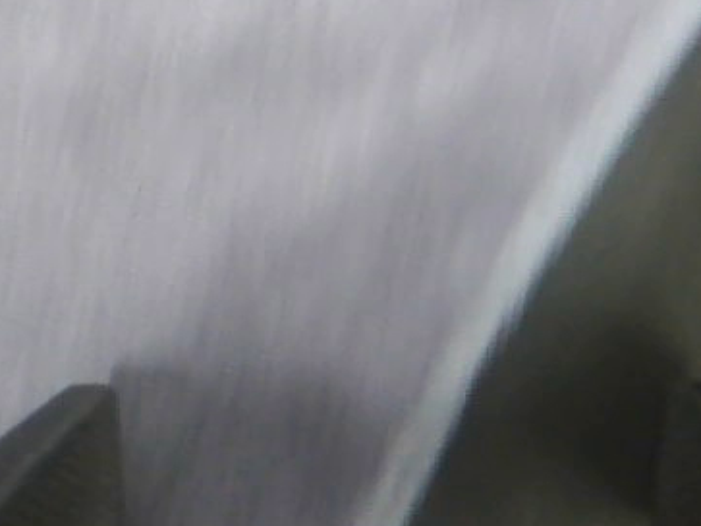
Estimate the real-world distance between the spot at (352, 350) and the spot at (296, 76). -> About 3.7 centimetres.
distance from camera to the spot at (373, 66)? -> About 12.3 centimetres.
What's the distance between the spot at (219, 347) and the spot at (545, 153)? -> About 5.1 centimetres.
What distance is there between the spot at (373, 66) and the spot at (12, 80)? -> About 4.8 centimetres.
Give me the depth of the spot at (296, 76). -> About 12.4 centimetres.
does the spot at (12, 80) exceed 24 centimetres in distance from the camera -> No.
